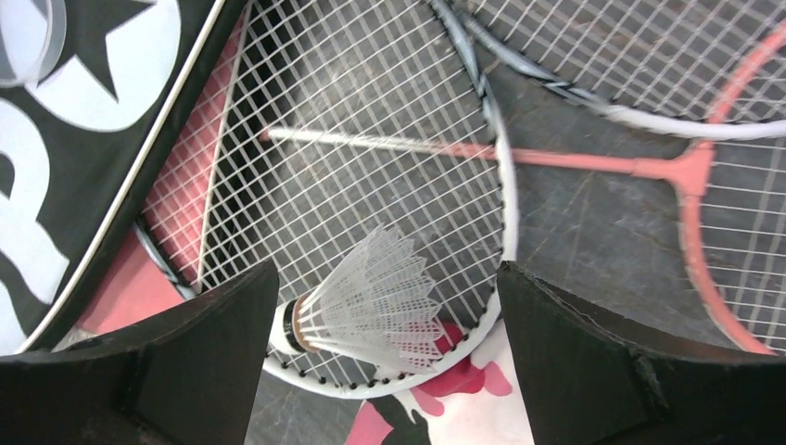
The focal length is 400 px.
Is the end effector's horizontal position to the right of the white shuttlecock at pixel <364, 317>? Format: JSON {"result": true}
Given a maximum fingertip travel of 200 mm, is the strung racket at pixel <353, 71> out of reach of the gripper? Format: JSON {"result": false}
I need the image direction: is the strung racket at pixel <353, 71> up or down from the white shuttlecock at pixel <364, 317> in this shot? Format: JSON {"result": "up"}
